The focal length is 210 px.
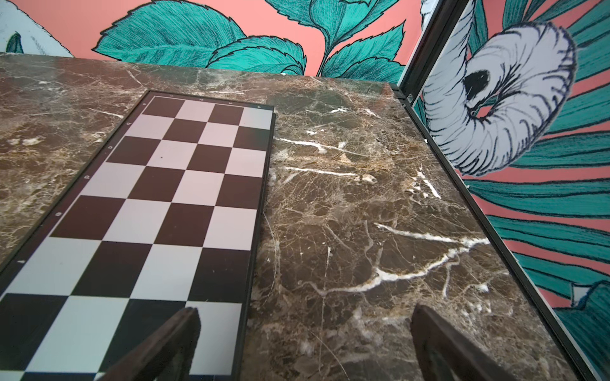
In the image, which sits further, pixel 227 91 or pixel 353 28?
pixel 353 28

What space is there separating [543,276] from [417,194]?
16.3cm

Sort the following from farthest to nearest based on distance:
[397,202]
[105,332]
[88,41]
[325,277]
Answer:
[88,41], [397,202], [325,277], [105,332]

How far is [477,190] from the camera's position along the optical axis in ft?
1.024

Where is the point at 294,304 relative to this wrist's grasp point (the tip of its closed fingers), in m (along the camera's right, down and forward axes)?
(-0.006, 0.024, 0.063)

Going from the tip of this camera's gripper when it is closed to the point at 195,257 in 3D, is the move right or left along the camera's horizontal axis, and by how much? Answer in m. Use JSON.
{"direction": "left", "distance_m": 0.070}

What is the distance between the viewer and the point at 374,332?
154mm

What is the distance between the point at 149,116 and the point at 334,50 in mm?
321

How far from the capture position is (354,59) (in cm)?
39.7

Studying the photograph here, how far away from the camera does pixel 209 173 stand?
0.591 ft

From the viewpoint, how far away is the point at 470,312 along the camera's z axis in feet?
0.558

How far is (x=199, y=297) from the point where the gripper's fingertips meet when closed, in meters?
0.070

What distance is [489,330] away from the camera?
0.538 ft

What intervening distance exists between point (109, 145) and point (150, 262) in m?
0.118

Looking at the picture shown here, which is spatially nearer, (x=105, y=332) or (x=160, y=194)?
(x=105, y=332)

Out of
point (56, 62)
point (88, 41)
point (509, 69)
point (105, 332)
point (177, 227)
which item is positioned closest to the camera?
point (105, 332)

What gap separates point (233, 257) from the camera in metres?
0.143

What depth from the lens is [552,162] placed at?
9.02 inches

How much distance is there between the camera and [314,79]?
14.20 inches

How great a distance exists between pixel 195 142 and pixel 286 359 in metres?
0.181

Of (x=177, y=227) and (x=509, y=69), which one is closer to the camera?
(x=177, y=227)

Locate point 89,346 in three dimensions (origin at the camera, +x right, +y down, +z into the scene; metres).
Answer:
(-0.108, 0.072, 0.108)

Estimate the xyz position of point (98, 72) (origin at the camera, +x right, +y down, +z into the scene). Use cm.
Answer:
(-27.9, -15.8, 29.2)

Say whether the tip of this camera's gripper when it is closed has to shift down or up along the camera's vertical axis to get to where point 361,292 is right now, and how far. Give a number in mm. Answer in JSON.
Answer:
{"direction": "down", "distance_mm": 21}

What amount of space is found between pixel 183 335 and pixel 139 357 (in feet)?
0.061

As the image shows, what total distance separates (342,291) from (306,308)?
0.031m

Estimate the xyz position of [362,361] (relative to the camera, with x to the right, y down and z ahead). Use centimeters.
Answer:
(4.1, 10.3, 14.3)
